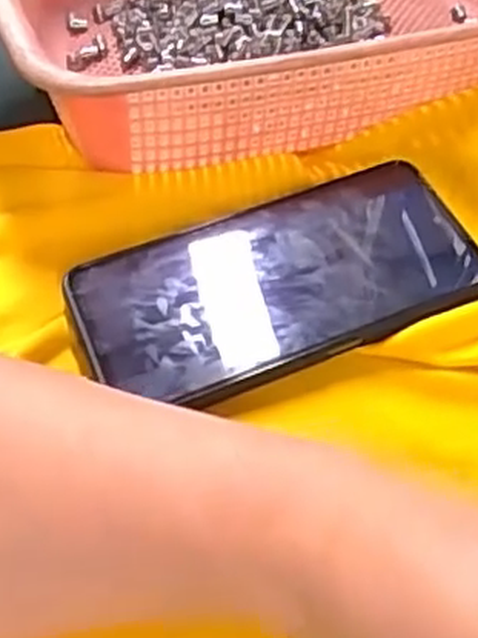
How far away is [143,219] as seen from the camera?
377 millimetres

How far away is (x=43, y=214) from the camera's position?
378 millimetres

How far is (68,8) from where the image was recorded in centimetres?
49.1

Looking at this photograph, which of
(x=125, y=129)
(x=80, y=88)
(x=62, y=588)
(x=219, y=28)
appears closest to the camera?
(x=62, y=588)

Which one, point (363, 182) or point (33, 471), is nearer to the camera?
point (33, 471)

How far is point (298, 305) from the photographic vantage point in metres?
0.336

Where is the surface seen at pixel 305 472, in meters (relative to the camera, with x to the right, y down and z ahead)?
(0.017, 0.039, 0.222)

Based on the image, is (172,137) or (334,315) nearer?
(334,315)

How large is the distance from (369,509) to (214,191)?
0.211m

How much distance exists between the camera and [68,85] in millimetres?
329

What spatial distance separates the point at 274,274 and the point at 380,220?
0.052 meters

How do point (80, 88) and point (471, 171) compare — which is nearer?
point (80, 88)

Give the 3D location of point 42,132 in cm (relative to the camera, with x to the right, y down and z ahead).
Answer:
(-9.5, -9.0, 40.7)

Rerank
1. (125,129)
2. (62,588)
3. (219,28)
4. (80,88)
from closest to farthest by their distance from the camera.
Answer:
(62,588), (80,88), (125,129), (219,28)

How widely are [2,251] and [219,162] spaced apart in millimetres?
105

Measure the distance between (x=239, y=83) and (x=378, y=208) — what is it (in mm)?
79

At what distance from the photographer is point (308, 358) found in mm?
327

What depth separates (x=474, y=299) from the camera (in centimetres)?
33.6

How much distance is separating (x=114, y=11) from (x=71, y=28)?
27 mm

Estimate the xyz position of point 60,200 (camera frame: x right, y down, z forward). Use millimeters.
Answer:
(-81, -54, 382)

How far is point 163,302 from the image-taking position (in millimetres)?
336

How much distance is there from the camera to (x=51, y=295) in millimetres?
353

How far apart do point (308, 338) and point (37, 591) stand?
0.460 ft
